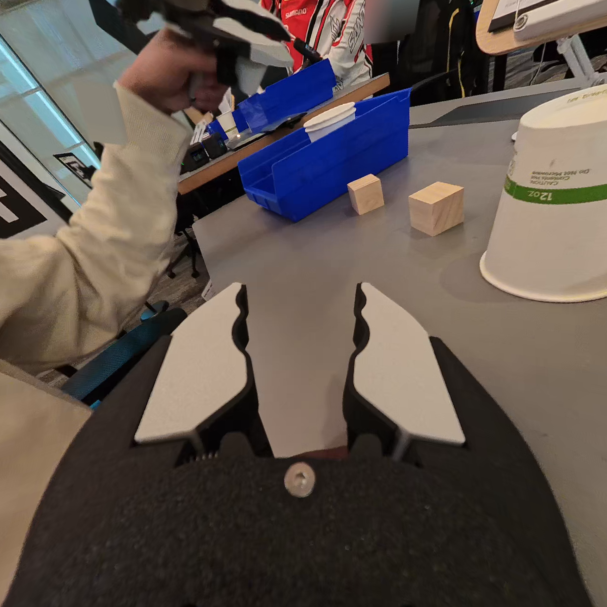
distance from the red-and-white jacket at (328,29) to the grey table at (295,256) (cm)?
121 cm
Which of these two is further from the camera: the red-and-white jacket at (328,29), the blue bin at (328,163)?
the red-and-white jacket
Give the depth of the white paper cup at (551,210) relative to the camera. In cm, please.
15 cm
